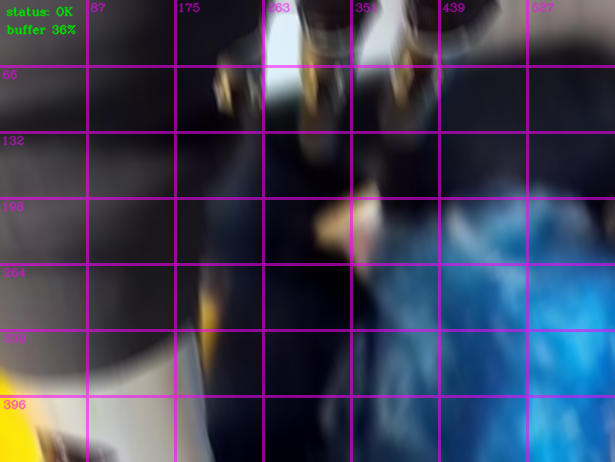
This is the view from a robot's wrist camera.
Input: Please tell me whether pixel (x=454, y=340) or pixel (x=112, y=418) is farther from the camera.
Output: Pixel (x=454, y=340)
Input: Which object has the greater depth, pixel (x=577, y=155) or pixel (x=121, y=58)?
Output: Pixel (x=577, y=155)
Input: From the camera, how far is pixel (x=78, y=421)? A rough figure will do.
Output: 63 mm
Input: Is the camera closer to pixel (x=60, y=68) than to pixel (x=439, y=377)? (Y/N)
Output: Y
